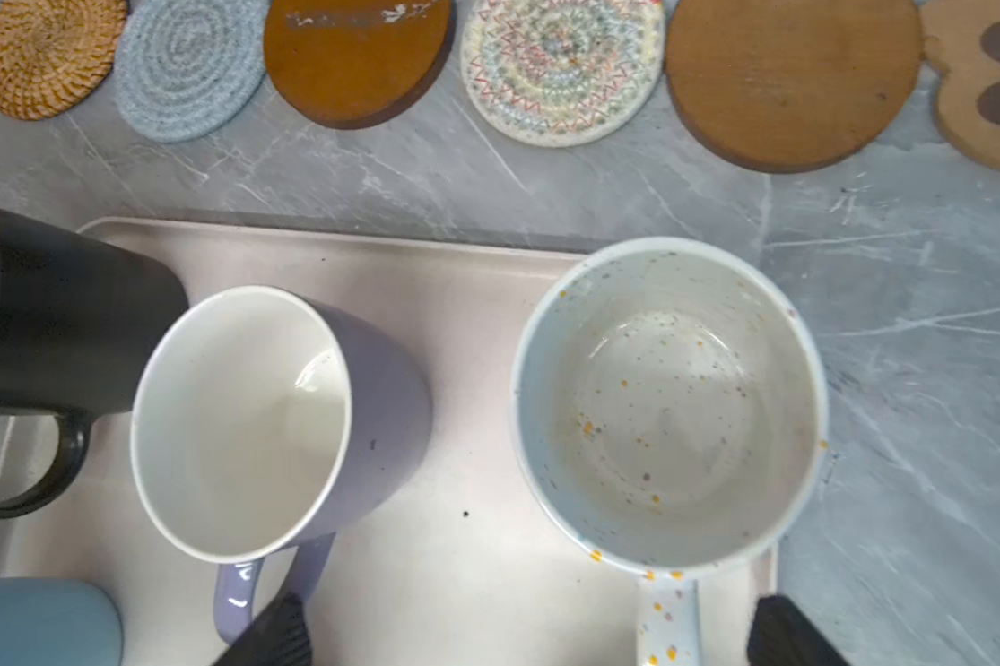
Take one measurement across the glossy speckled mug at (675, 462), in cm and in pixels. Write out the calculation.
Actual size ≈ 8.3 cm
Opposite edges: (559, 525), (824, 383)
Size in pixels = √((824 - 559)² + (525 - 383)²) = 301 px
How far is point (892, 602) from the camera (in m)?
0.23
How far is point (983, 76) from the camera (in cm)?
25.9
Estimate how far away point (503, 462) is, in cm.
27.2
